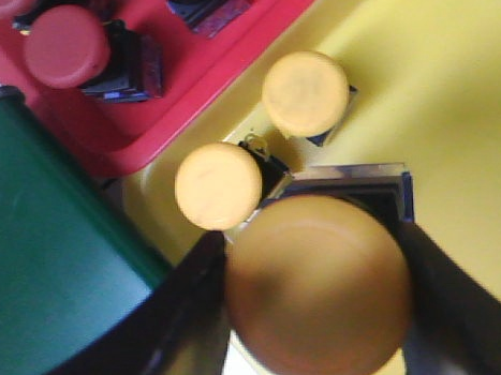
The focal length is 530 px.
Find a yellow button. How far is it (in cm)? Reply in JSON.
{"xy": [219, 177], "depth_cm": 22.9}
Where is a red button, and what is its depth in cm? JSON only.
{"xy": [67, 51], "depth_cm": 24.1}
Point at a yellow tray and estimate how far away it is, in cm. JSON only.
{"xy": [488, 30], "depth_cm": 28.9}
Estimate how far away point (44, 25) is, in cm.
24.3
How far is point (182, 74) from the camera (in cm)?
31.1
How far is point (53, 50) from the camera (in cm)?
24.2
